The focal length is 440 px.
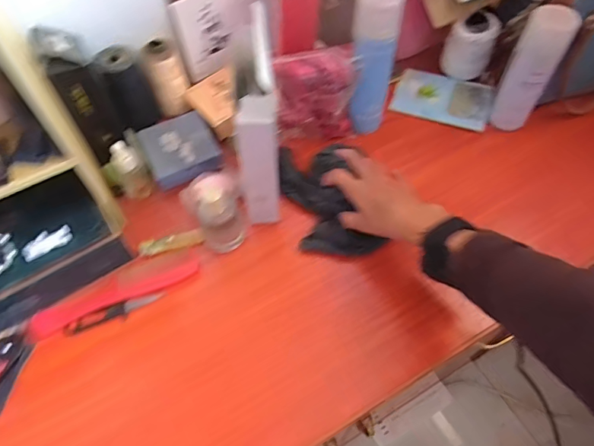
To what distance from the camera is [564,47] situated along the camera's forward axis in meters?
0.534

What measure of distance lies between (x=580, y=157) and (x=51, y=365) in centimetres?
81.0

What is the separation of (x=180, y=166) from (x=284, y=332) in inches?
10.24

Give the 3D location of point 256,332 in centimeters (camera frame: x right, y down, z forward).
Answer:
(-4.9, 13.1, 52.5)

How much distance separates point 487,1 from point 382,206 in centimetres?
35.4

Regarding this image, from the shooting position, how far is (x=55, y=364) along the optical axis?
0.484m

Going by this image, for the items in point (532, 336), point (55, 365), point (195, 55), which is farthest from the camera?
point (195, 55)

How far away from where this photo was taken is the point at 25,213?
0.572 meters

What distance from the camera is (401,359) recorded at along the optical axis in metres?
0.498

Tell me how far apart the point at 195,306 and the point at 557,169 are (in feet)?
2.048

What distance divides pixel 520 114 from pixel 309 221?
1.142 ft

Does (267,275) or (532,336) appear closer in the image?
(532,336)

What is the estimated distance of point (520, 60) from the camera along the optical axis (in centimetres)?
56.4

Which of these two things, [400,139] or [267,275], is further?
[400,139]

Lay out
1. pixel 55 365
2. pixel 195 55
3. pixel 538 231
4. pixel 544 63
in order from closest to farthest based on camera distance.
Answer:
pixel 55 365
pixel 544 63
pixel 195 55
pixel 538 231

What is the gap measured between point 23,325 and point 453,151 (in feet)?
2.213

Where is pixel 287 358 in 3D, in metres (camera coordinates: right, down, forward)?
(-0.011, 0.162, 0.519)

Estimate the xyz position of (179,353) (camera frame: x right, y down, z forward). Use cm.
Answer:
(-14.1, 15.7, 52.3)

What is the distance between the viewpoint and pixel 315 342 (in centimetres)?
51.6

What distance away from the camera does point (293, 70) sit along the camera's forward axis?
53.7 centimetres

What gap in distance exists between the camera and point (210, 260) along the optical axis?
0.542 metres

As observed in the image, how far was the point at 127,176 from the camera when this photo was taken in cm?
55.8

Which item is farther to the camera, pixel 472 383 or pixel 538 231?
pixel 472 383
